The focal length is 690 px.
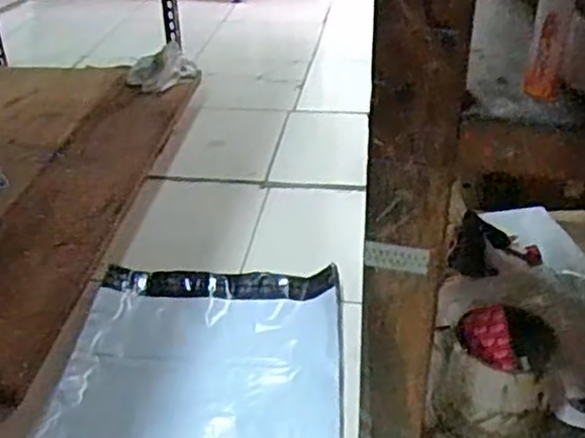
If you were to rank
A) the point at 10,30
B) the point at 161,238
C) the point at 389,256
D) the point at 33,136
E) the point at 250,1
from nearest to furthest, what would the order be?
the point at 389,256
the point at 161,238
the point at 33,136
the point at 10,30
the point at 250,1

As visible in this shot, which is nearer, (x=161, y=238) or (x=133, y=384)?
(x=133, y=384)

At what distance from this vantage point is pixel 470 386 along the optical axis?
57.3 centimetres

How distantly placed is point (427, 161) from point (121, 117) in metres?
1.133

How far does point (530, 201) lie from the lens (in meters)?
0.913

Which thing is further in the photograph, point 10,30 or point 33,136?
point 10,30

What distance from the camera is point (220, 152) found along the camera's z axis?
1.333 m

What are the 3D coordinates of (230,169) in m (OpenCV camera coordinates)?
(-0.115, -0.093, 1.285)

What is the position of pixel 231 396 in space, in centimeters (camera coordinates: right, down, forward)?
(-7.1, 20.7, 80.4)

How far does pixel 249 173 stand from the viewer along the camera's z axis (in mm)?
1277

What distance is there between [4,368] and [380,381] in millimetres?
516

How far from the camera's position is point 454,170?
1.424ft

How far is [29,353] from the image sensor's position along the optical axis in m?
0.859

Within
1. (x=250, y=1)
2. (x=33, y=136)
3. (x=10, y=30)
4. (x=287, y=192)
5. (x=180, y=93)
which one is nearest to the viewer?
(x=287, y=192)

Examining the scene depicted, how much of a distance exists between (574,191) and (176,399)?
1.871 ft

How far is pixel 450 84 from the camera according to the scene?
0.409 m

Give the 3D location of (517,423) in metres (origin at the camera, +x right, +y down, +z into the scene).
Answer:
(0.185, 0.168, 0.572)

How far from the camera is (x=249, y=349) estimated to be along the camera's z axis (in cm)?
86.7

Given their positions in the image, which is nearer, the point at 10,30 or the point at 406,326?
the point at 406,326

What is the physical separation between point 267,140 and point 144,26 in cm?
92.8

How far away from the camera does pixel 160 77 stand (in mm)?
1560

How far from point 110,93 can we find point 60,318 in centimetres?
76.3

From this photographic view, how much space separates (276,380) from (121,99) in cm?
91.9
